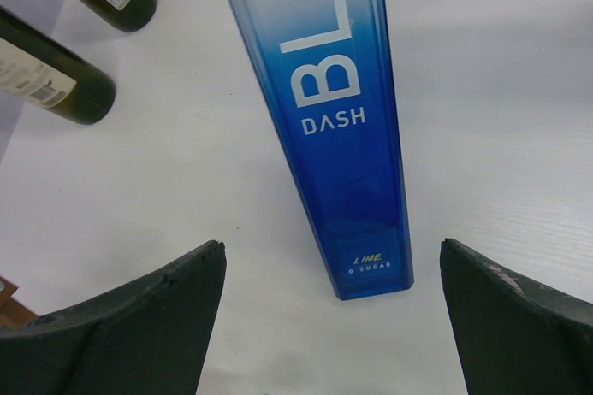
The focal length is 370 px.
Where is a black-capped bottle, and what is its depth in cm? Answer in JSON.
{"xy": [19, 60], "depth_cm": 36.3}
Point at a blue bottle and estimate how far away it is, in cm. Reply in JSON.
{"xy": [316, 36], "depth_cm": 16.3}
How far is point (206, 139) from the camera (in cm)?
40.7
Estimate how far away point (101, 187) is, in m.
0.437
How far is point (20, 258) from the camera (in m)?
0.449
